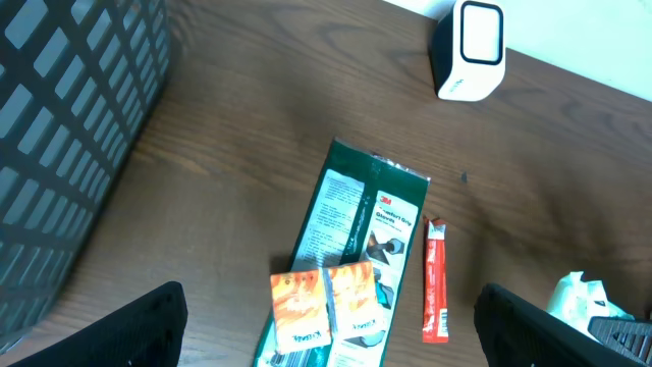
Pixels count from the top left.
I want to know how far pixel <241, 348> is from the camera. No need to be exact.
342 mm
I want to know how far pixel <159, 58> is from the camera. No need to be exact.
333 mm
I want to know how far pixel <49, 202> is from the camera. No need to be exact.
231 mm
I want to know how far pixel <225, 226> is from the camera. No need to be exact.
373 mm
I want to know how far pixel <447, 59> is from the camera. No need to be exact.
469 mm
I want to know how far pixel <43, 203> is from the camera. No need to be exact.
224 mm
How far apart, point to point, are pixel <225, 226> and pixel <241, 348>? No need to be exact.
129 mm
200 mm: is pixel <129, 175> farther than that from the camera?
yes
